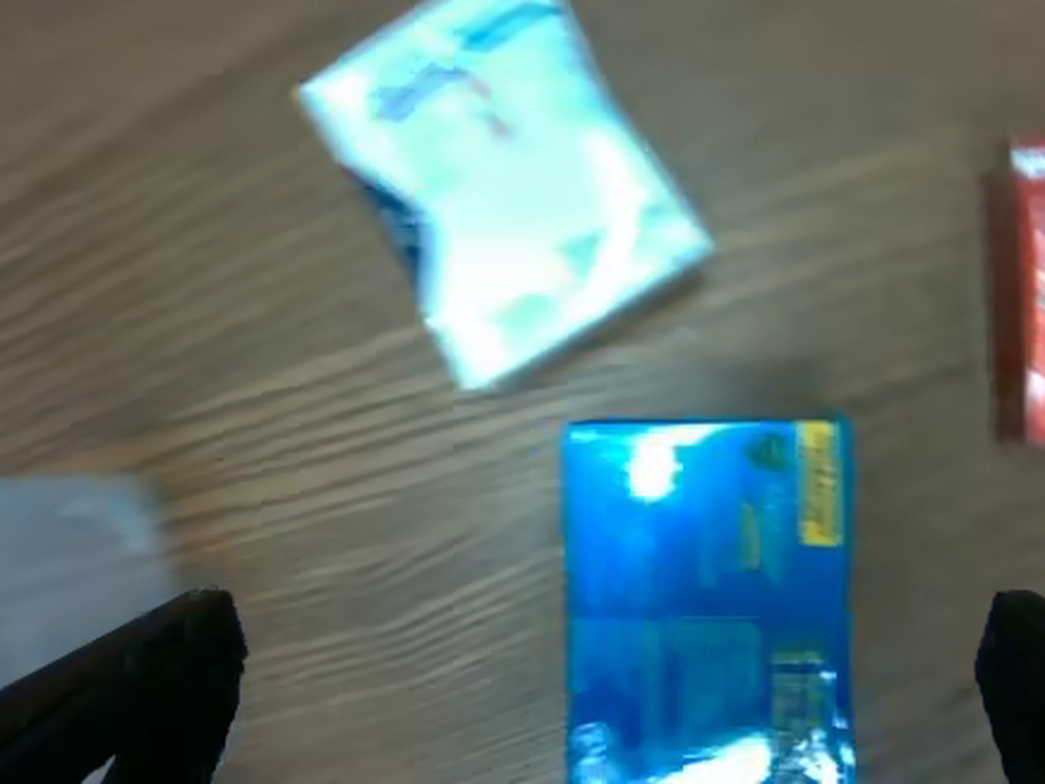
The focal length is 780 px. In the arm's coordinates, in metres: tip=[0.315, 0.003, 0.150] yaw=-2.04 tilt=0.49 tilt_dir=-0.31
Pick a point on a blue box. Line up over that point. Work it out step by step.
Blue box: at (705, 499)
Spot straight below the gripper: (639, 496)
Offset right in the picture ≈ 0.019 m
Offset up in the picture ≈ 0.000 m
Picture right, in the arm's axes = (cos(yaw), sin(yaw)) = (cos(-2.04), sin(-2.04)) = (-0.452, -0.892)
Picture up, in the arm's axes = (-sin(yaw), cos(yaw)) = (0.892, -0.452)
Move = offset right × picture right + offset up × picture up = 0.019 × (-0.452, -0.892) + 0.000 × (0.892, -0.452) = (-0.009, -0.017) m
New position = tip + move = (0.315, 0.003) + (-0.009, -0.017) = (0.306, -0.014) m
Length of the move = √((-0.009)² + (-0.017)²) = 0.019 m
Lined up before moving (within 0.02 m)? 0.019 < 0.02, so yes
